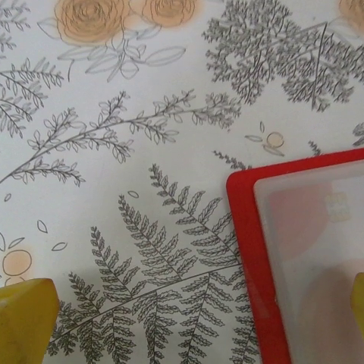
Prompt: depth from camera for the whitish card at (309,227)
In centimeters, please.
Response: 12.2

Prompt: Distance and direction, both horizontal and vertical, from the gripper's aim to the whitish card at (309,227)? In centimeters, please.
Response: right 4.4, then up 0.2

